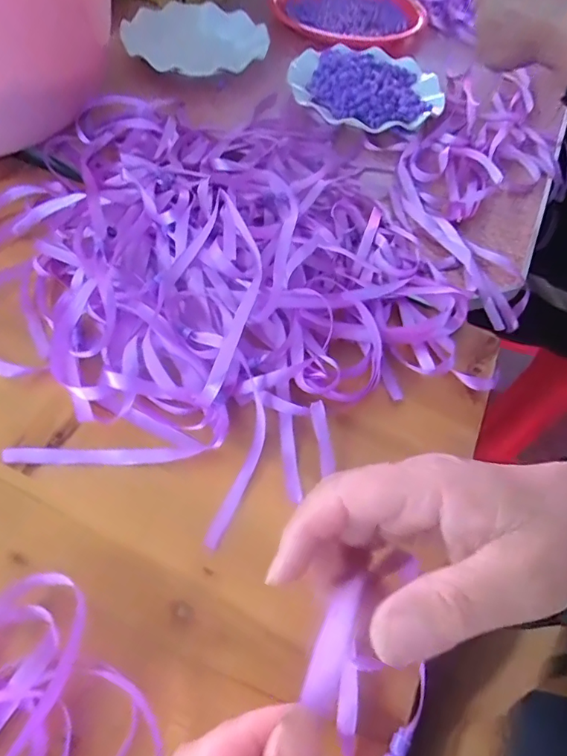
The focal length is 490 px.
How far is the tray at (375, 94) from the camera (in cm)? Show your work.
Edge pixels: (287, 72), (445, 106)
Actual size ≈ 19.5 cm
Apparent size = √((445 − 287)² + (106 − 72)²) = 162 px
Depth = focal length × actual size ÷ apparent size = 490 × 19.5 ÷ 162 = 59.0 cm
